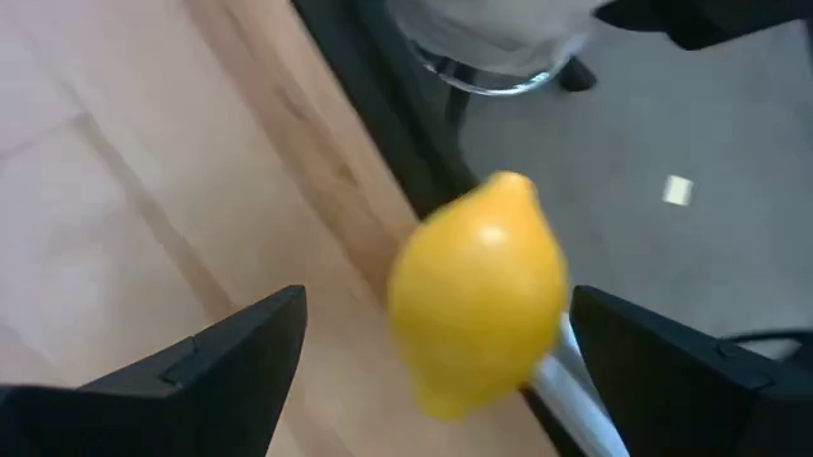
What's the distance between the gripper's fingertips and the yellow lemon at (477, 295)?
0.8 in.
